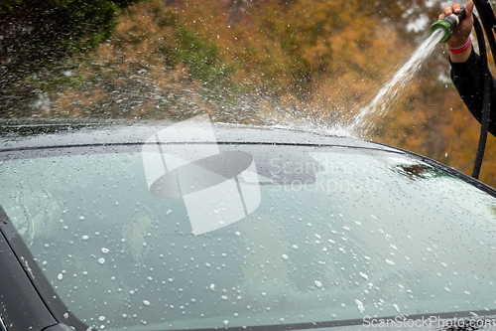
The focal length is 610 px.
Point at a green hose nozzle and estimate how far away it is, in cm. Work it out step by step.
Position in the image: (448, 24)
Edges: (431, 33), (464, 11)
Size in the image = √((464 - 431)² + (33 - 11)²) = 40 px
Actual size ≈ 12.0 cm
Distance = focal length · actual size / size in the image = 610 · 12.0 / 40 = 183.0 cm
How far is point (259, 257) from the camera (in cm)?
140.8
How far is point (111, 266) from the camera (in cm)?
136.7
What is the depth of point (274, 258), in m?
1.410
